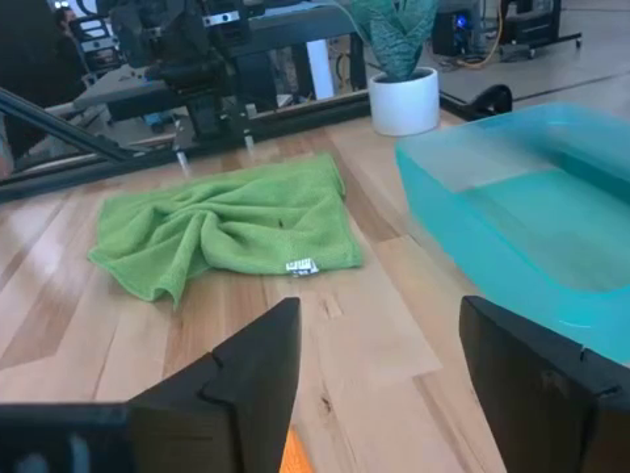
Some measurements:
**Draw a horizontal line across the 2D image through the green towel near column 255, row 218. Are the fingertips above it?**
No.

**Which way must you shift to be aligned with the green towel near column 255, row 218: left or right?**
Left.

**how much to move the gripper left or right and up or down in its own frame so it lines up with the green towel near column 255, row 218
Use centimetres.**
Left: 9.9 cm and down: 8.5 cm.

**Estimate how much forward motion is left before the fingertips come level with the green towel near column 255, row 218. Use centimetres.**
Roughly 33.8 cm.

